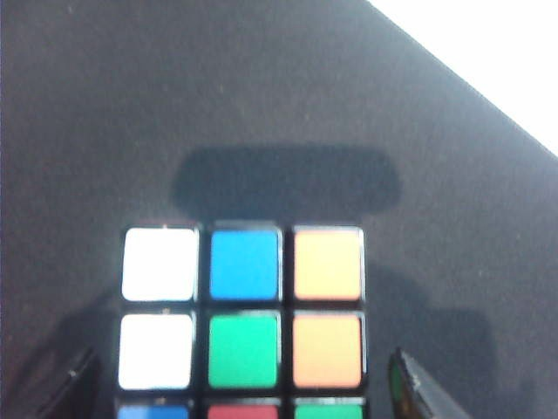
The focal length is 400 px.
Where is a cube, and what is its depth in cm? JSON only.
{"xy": [244, 315], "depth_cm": 8.9}
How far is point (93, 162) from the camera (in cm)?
14.8
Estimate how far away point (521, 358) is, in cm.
14.5
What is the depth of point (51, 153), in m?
0.148
